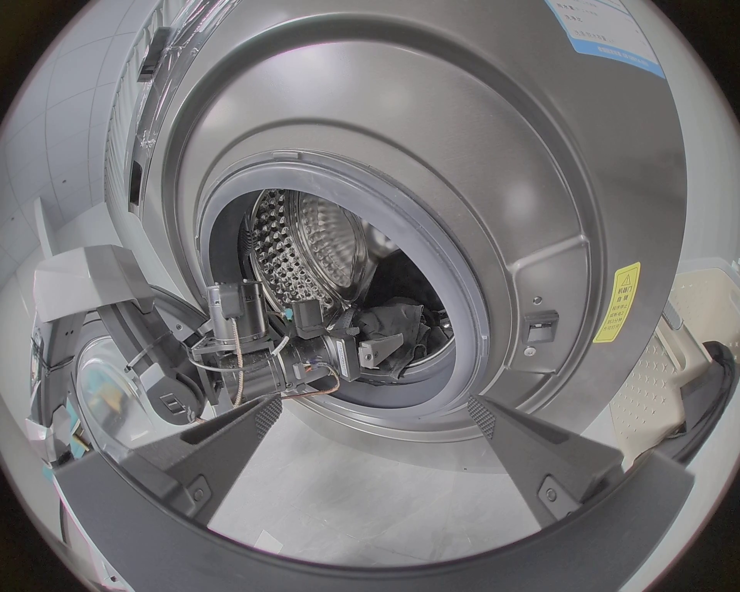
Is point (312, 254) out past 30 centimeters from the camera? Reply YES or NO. YES.
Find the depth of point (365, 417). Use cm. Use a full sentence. Looking through the camera, point (365, 417) is about 29.0 centimeters away.
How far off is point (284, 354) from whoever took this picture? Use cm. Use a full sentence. The depth of point (284, 354) is 18.5 centimeters.
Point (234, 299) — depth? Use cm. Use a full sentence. From the viewpoint of this photo, point (234, 299) is 14.8 centimeters away.
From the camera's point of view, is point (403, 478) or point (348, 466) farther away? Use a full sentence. Seen from the camera, of point (348, 466) and point (403, 478) the further one is point (348, 466).
